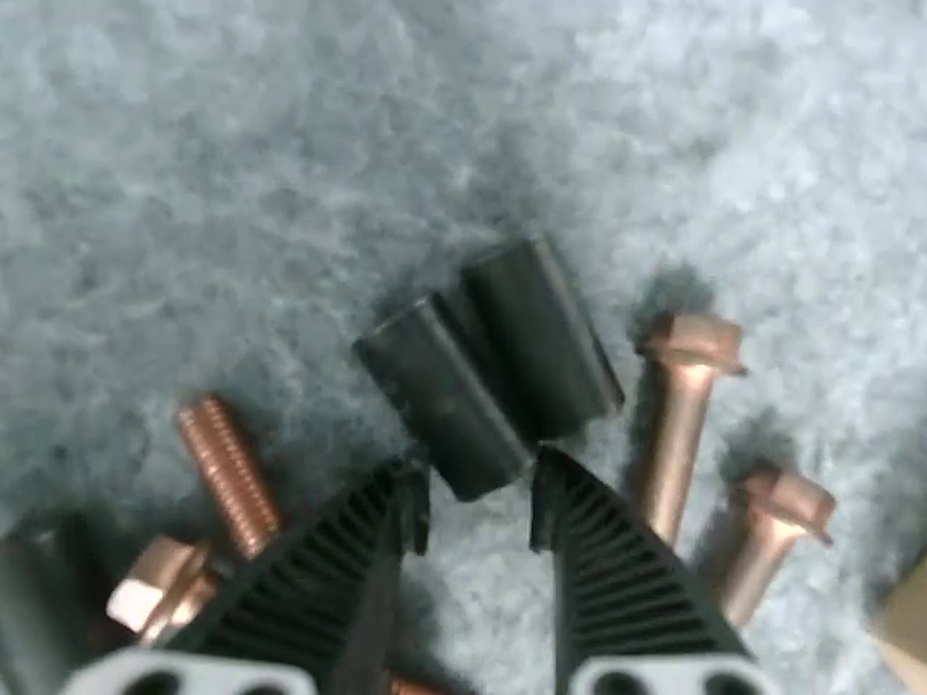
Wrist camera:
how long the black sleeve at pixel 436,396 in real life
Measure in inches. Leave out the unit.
1.3
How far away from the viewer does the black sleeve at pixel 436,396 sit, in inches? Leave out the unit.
4.1
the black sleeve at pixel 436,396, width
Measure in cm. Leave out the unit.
1.6
